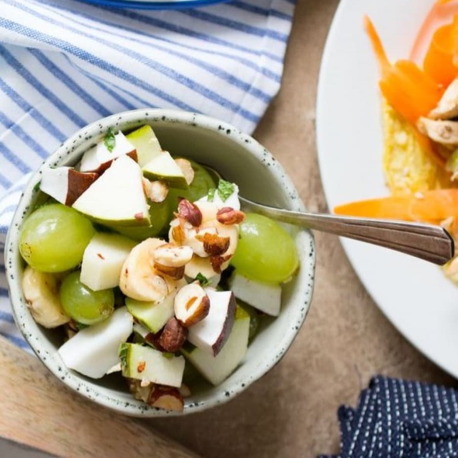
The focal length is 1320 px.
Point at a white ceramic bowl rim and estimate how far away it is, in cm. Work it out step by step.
Position in the image: (53, 355)
Edge pixels: (53, 373), (259, 144)
Span in pixels = sqrt((259 - 53)^2 + (373 - 144)^2) = 308 px
True span ≈ 10.4 cm
Depth = focal length * true span / span in pixels = 1320 * 10.4 / 308 = 44.6 cm
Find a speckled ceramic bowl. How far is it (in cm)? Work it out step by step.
Position in the image: (251, 185)
Edge pixels: (114, 409), (229, 124)
Span in pixels = sqrt((229 - 114)^2 + (409 - 124)^2) = 307 px
True span ≈ 10.5 cm
Depth = focal length * true span / span in pixels = 1320 * 10.5 / 307 = 45.1 cm
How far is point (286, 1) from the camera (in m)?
0.527
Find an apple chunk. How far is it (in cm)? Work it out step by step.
Position in the image: (116, 196)
Edge pixels: (91, 218), (141, 174)
Span in pixels = sqrt((141 - 91)^2 + (218 - 174)^2) = 67 px
True span ≈ 2.2 cm
Depth = focal length * true span / span in pixels = 1320 * 2.2 / 67 = 43.3 cm
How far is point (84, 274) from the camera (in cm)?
43.3
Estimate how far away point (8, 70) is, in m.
0.521
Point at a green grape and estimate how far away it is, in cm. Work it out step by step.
Position in the image: (55, 238)
Edge pixels: (23, 257), (87, 219)
Span in pixels = sqrt((87 - 23)^2 + (257 - 219)^2) = 74 px
True span ≈ 2.5 cm
Depth = focal length * true span / span in pixels = 1320 * 2.5 / 74 = 44.6 cm
